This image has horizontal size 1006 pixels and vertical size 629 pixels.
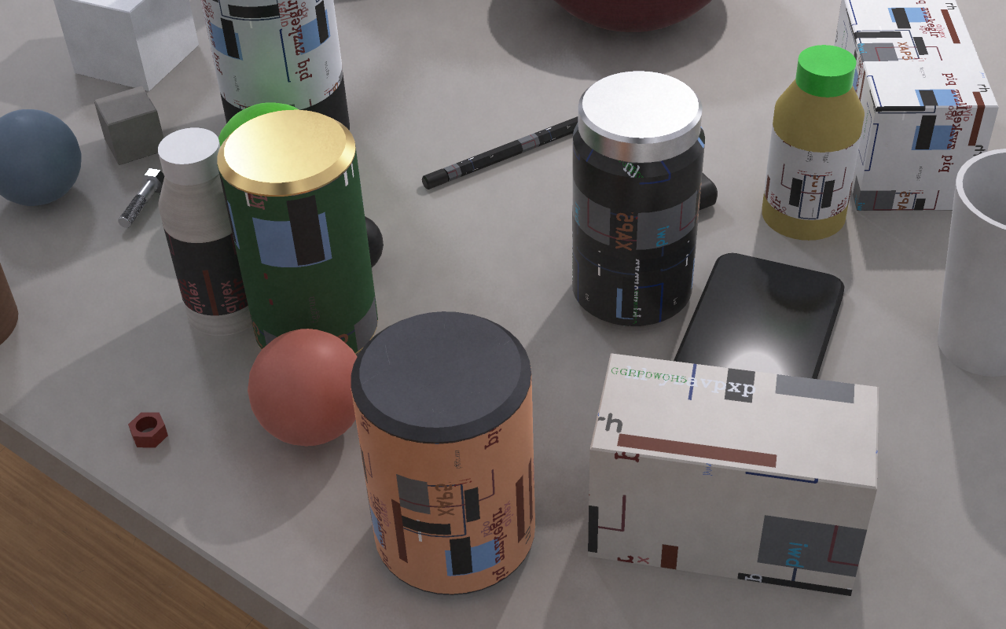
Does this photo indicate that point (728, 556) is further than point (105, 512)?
No

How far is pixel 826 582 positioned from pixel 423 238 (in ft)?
1.02

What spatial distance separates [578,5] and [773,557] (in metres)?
0.44

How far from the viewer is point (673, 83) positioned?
0.67 metres

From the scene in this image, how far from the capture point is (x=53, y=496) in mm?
1494

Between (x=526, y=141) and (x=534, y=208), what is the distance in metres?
0.06

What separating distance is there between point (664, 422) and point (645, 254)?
132 millimetres

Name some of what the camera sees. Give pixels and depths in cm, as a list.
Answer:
- bolt [142,196]: 80.8 cm
- box [733,472]: 56.1 cm

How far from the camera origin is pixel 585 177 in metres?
0.67

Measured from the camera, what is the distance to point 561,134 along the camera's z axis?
33.36 inches

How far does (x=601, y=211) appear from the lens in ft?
2.21

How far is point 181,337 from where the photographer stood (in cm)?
73.3

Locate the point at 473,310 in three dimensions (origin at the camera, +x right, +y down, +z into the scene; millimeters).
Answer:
(-16, -2, 741)

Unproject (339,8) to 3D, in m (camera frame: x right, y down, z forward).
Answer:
(-0.117, -0.218, 0.973)

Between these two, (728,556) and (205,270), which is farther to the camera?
(205,270)

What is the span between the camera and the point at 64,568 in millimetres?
1423

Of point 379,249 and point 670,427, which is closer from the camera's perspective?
point 670,427

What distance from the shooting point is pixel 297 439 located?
2.131 ft
